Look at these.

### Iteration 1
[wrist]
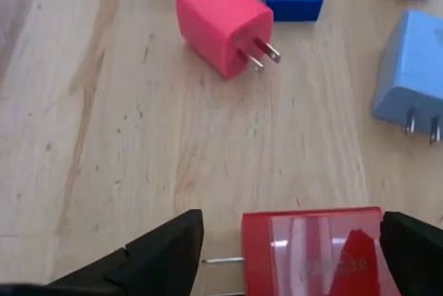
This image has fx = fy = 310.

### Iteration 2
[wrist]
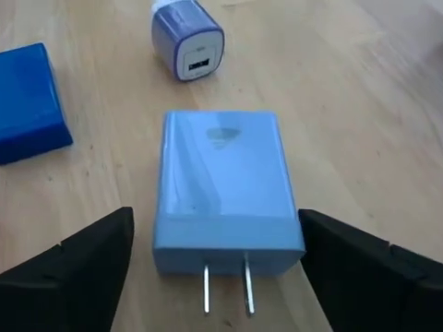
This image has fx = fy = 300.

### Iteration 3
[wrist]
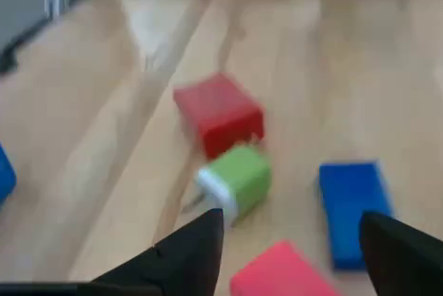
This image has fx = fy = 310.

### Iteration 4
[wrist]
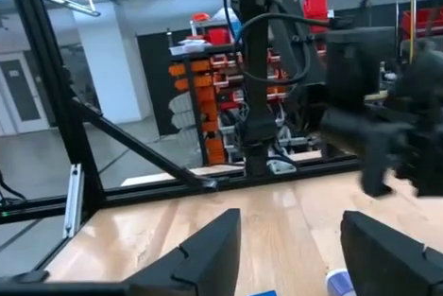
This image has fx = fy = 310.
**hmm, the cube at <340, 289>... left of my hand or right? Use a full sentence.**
To reach the cube at <340, 289>, the hand has to go right.

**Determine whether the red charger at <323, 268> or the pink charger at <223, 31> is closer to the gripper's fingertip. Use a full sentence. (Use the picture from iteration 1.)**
Between the pink charger at <223, 31> and the red charger at <323, 268>, the end-of-arm tool is nearest to the red charger.

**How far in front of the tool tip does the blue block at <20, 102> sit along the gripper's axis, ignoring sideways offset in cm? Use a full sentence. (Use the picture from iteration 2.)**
The along-axis distance from the fingertips to the blue block at <20, 102> works out to 3.6 cm.

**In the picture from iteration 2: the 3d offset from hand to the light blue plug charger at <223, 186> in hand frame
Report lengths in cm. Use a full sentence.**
Reaching the light blue plug charger at <223, 186> means the fingers travel 0.2 cm to the right, 1.7 cm up and 0.9 cm back.

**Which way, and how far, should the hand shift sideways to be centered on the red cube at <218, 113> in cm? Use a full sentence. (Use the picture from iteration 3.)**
To line the gripper up with the red cube at <218, 113>, it needs to move 3.8 cm to the left.

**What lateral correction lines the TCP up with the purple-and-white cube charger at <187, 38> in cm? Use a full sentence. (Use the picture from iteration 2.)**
Taken left-right from the claw, the purple-and-white cube charger at <187, 38> is located 0.9 cm to the left.

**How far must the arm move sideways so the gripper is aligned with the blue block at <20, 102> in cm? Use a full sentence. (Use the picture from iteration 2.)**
To be in line with the blue block at <20, 102>, the fingertips should slide 8.2 cm to the left.

